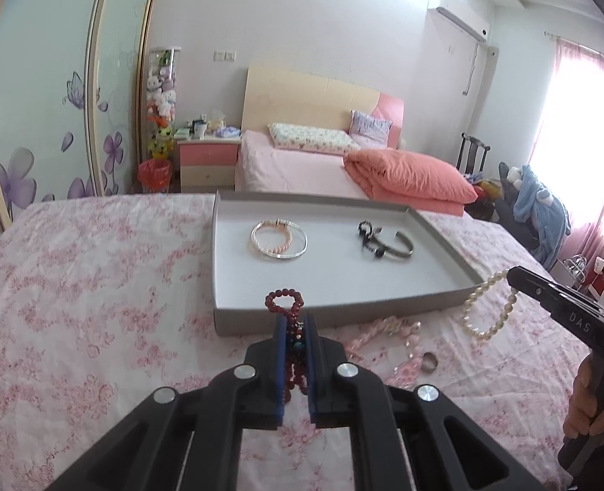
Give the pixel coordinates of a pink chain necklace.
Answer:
(386, 333)

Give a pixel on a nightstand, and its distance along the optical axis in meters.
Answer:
(207,159), 1.756 meters

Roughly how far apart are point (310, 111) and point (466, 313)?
2113 mm

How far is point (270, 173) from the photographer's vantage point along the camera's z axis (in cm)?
133.5

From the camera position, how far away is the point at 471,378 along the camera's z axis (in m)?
0.20

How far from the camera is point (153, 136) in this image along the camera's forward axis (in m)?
1.68

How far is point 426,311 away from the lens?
0.27m

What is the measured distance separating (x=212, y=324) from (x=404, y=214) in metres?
0.37

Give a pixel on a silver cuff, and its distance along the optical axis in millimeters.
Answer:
(398,246), 373 millimeters

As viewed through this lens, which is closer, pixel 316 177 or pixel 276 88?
pixel 316 177

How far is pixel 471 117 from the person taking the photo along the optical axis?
2430mm

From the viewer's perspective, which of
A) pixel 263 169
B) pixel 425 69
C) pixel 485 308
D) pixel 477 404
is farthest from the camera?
pixel 425 69

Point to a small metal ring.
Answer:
(430,361)

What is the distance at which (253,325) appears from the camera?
0.20m

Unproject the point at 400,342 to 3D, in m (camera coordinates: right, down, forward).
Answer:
(0.097, 0.094, 0.229)

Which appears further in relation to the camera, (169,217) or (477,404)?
(169,217)

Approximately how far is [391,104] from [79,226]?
2.55m

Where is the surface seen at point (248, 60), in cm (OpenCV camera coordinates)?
(-41.7, -148.8, 167.6)

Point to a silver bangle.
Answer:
(279, 239)

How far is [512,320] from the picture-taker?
28.0 centimetres

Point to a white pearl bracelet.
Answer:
[490, 309]

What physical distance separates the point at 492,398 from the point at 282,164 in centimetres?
147.1

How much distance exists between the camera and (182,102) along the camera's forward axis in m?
1.73
